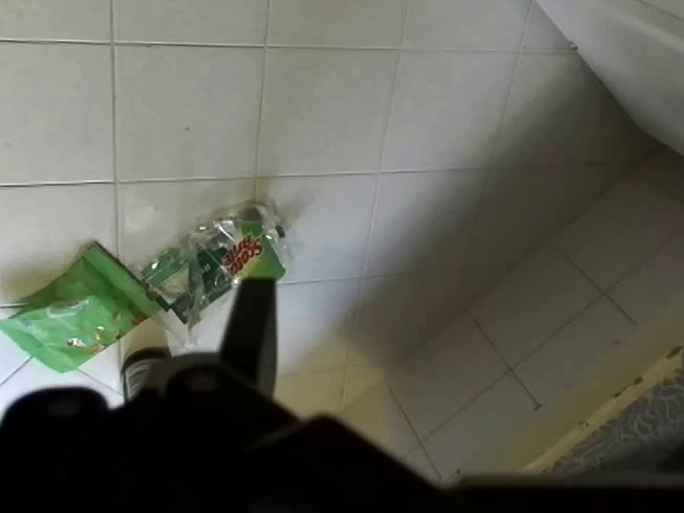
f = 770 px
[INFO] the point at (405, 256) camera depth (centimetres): 72.0
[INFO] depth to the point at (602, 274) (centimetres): 71.5
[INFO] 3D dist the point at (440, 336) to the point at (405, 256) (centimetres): 11.7
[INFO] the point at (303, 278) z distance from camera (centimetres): 69.4
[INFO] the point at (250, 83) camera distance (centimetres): 57.5
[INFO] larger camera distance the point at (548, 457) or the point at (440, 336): point at (440, 336)
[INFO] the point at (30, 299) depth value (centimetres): 61.3
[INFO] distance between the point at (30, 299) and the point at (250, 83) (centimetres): 24.6
